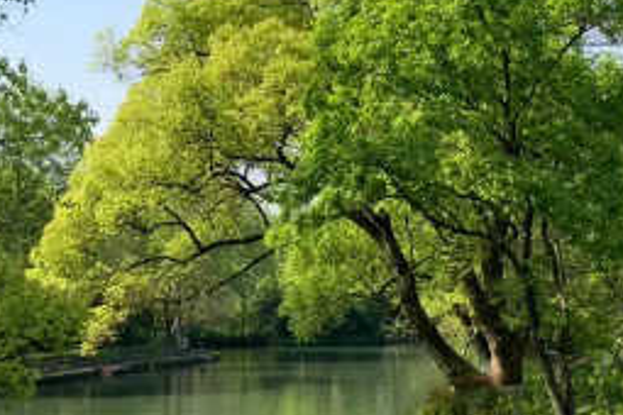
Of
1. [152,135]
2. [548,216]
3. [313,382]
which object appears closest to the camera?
[548,216]

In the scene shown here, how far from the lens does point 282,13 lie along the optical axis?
25.3 meters

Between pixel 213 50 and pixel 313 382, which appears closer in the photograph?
pixel 213 50

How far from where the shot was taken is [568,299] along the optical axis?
19307 mm

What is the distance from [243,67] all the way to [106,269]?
6958mm

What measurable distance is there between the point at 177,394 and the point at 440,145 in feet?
107

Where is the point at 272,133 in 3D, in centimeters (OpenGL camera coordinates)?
(-81, 155, -2349)

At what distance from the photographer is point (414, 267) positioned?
25643 mm

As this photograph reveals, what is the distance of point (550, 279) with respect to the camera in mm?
18606

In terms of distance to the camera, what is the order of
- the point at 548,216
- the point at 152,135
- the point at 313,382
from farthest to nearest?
the point at 313,382 > the point at 152,135 > the point at 548,216

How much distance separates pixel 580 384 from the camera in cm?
1934

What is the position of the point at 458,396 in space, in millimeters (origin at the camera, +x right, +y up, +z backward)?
(3454, -4461, -26212)

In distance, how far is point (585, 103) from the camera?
16.9 metres

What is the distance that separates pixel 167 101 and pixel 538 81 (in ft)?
30.1

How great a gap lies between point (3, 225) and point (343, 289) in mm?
15973

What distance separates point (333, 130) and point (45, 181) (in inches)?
199

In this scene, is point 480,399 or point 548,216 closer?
point 548,216

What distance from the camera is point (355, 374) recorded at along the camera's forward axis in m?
58.5

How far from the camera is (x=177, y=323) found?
225 ft

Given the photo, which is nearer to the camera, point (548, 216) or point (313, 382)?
point (548, 216)

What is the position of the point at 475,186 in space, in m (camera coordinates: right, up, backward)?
(2.56, 0.32, -17.47)

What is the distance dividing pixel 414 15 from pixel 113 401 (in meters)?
31.6
